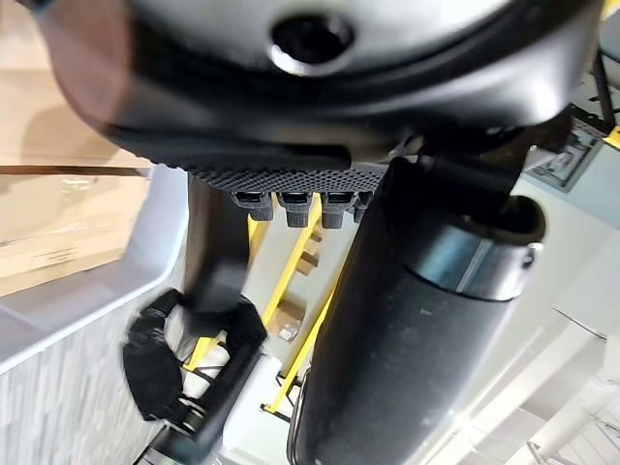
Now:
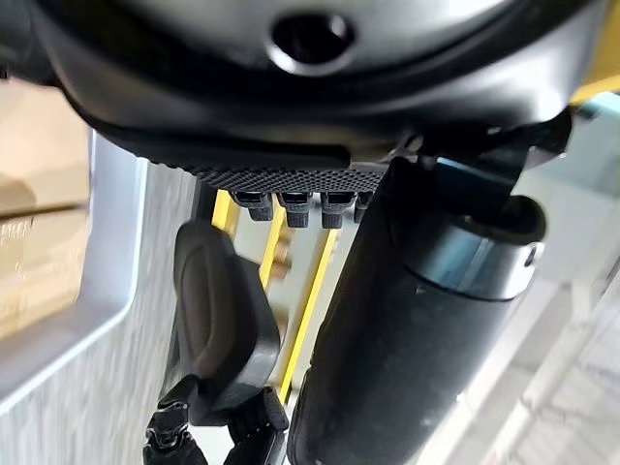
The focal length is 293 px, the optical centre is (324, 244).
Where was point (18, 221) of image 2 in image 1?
[82, 177]
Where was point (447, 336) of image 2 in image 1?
on the gripper
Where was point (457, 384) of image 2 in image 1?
on the gripper
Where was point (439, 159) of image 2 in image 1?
on the gripper
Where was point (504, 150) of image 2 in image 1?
on the gripper
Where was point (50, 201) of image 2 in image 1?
[115, 162]
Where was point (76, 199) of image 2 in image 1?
[137, 164]
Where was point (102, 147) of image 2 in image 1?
hidden
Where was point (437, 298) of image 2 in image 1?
on the gripper
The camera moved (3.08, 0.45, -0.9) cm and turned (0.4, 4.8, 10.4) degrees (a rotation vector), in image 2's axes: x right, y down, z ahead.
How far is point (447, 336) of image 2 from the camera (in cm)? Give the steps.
Match in image 1: it moves with the camera, so can't triangulate
Depth by eye ~ 6.3 cm
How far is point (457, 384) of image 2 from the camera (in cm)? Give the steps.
Match in image 1: it moves with the camera, so can't triangulate
Depth by eye ~ 6.8 cm
